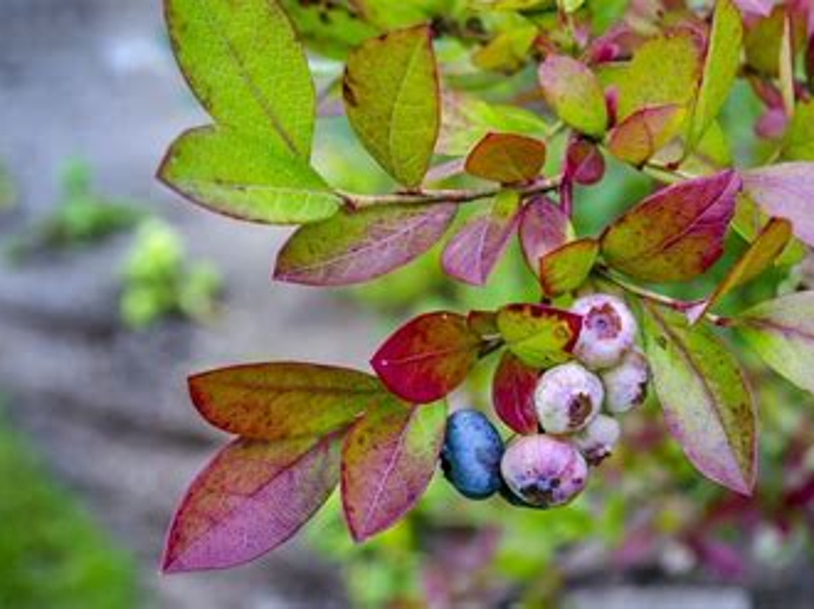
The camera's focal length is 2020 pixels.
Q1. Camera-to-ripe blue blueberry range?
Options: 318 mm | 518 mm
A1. 318 mm

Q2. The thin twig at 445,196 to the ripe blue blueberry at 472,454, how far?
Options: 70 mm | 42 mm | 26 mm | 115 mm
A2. 42 mm

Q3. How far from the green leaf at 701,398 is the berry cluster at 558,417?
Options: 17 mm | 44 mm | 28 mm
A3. 28 mm

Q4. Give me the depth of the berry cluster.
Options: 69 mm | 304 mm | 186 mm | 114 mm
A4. 304 mm

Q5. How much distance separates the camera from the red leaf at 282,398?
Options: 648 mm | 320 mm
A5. 320 mm

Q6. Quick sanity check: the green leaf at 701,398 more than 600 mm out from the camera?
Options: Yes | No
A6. No

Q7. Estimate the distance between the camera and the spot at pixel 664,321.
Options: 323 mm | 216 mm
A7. 323 mm

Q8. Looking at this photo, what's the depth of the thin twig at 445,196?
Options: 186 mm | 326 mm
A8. 326 mm

